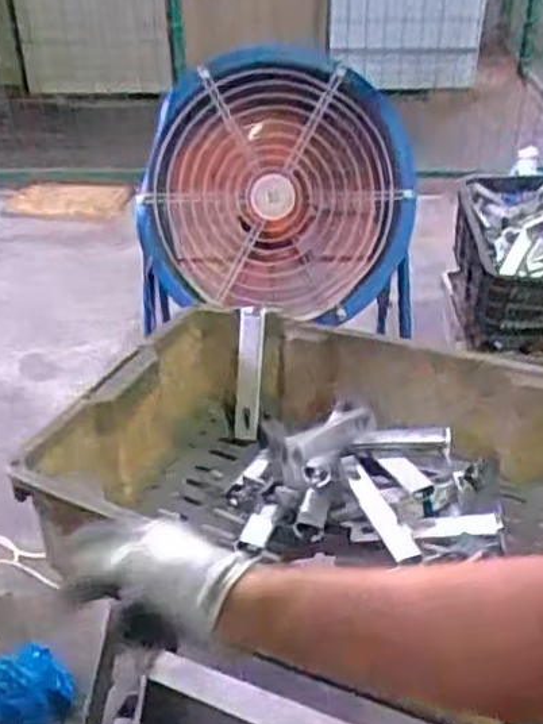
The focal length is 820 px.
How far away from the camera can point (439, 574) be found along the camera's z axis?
43.1 centimetres

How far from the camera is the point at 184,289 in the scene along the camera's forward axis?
147.5 centimetres

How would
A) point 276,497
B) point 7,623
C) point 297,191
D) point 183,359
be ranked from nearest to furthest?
point 7,623, point 276,497, point 183,359, point 297,191

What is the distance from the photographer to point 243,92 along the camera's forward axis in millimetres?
1370

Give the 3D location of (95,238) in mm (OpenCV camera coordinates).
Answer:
(-586, -404, 2785)

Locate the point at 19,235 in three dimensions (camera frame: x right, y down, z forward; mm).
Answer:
(-825, -407, 2742)

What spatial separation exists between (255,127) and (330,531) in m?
0.764

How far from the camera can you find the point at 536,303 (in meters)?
1.704

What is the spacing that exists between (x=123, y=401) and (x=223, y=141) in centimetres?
64.2

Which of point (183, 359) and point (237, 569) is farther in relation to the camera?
point (183, 359)

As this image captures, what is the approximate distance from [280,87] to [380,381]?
0.610 metres

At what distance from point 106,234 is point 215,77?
1.541 m

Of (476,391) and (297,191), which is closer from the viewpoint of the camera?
(476,391)

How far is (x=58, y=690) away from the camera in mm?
512

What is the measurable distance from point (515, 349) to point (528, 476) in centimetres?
88.1

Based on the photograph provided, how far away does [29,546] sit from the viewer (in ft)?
5.446

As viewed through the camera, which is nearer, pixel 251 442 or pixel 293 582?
pixel 293 582

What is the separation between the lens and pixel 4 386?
2081 millimetres

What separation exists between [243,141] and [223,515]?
0.729m

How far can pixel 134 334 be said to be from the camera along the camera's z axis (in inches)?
94.25

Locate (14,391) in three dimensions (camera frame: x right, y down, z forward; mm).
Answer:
(-651, 75, 2070)

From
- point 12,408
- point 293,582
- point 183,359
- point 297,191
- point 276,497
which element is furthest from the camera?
point 12,408

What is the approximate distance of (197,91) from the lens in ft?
4.322
